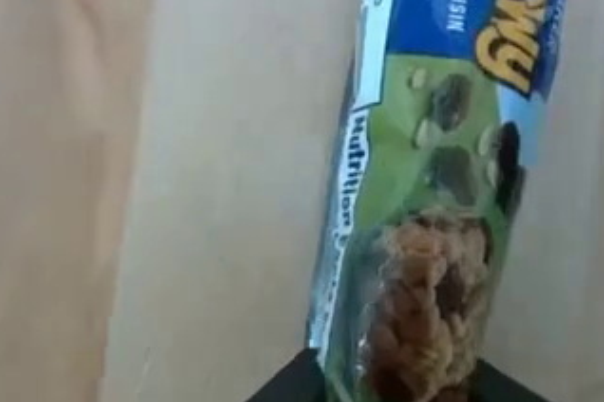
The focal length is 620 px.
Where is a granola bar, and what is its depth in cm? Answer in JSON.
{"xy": [437, 207], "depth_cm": 8.5}
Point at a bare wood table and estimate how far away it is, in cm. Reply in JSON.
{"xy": [2, 207], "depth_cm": 11.5}
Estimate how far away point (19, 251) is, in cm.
11.5
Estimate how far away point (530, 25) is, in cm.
8.7
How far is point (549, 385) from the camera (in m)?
0.125
